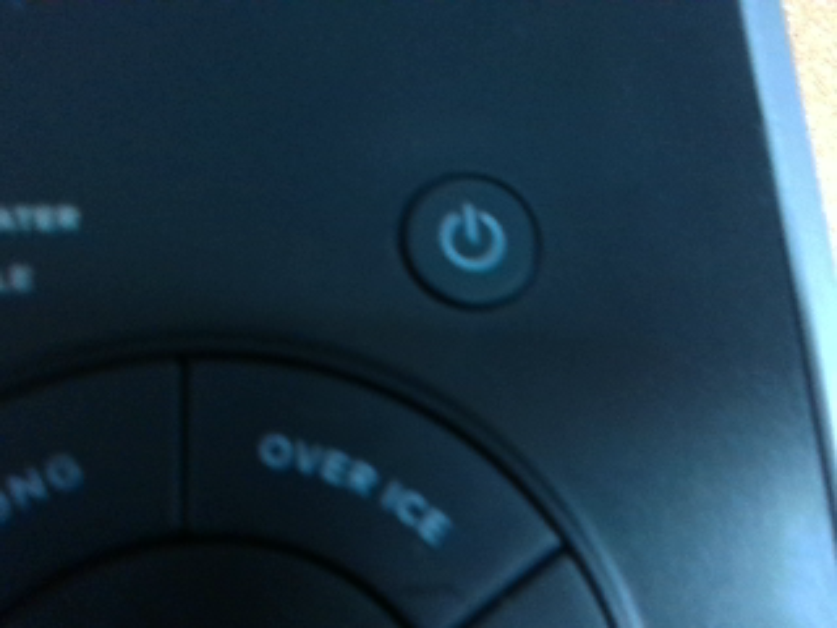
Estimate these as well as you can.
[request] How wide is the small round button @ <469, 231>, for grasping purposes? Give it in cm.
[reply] 1.1 cm
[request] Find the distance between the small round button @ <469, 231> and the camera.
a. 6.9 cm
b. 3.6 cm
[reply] a
